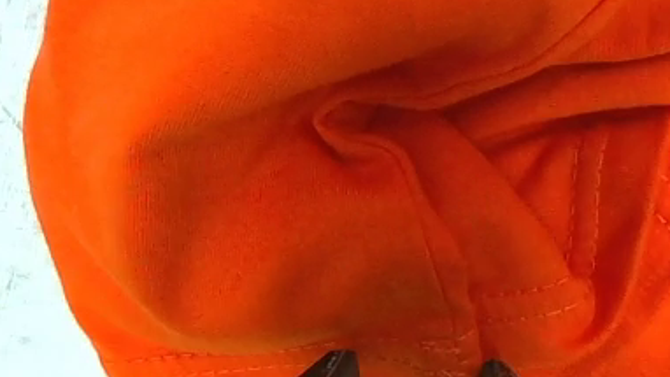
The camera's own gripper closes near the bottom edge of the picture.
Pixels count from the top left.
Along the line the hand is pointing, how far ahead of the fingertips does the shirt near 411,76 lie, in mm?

The gripper's remaining advance to be level with the shirt near 411,76 is 23 millimetres.

